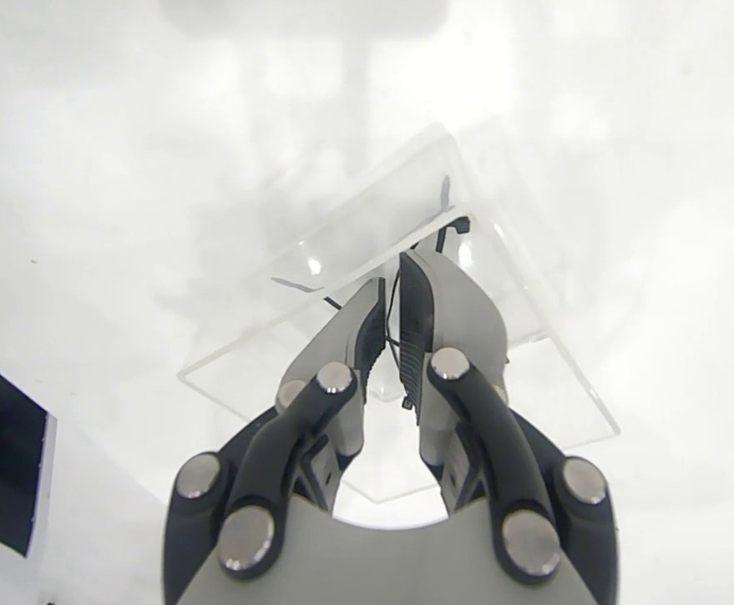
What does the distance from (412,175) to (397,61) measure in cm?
3.1

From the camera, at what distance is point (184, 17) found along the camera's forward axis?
89mm

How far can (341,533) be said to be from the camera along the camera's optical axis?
63 mm

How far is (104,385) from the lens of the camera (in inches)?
7.42

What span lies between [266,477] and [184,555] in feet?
0.050

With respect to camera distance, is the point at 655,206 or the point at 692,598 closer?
the point at 655,206

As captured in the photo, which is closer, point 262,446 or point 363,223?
point 262,446

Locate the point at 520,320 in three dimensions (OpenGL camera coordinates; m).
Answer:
(0.060, -0.006, -0.142)

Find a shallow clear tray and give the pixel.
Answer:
[543, 398]

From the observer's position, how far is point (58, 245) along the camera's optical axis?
137 mm

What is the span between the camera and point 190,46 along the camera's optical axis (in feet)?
0.306

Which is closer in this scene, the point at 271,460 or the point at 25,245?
the point at 271,460

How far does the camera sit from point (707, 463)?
0.193m

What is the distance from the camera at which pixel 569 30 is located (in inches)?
3.24

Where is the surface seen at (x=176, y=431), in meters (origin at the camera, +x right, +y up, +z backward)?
(-0.100, -0.068, -0.211)

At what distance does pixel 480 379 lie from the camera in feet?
0.267

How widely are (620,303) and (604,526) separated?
0.318ft

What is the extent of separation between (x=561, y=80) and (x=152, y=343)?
0.178 m
